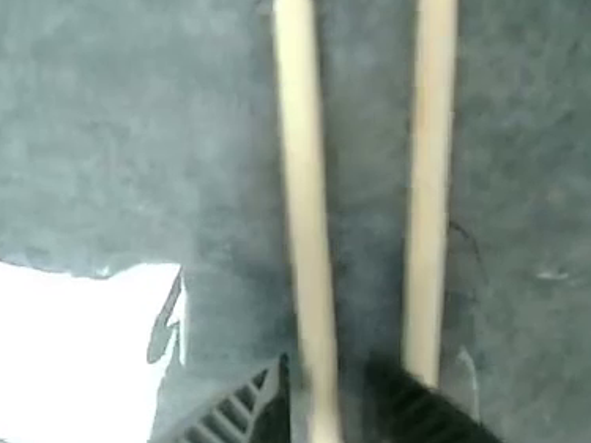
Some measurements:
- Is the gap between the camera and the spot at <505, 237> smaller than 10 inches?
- Yes.
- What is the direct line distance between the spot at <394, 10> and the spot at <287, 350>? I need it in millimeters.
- They're about 58 millimeters apart.
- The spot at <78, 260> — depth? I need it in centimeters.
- I'd estimate 12.0 centimeters.
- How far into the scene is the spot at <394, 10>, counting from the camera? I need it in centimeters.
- Estimated at 10.9 centimeters.
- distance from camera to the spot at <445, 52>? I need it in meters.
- 0.110 meters.
